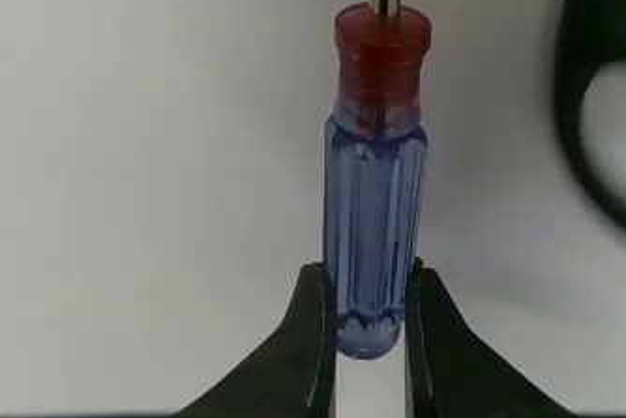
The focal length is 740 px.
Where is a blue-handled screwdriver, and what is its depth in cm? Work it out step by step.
Position in the image: (377, 147)
Opposite edges: (335, 36), (429, 39)
Size in the image = √((429 − 335)² + (39 − 36)²) = 94 px
Real size ≈ 1.4 cm
Depth = focal length × real size ÷ size in the image = 740 × 1.4 ÷ 94 = 11.0 cm
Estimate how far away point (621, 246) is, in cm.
15.1
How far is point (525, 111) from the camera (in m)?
0.140
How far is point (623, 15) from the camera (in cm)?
11.9
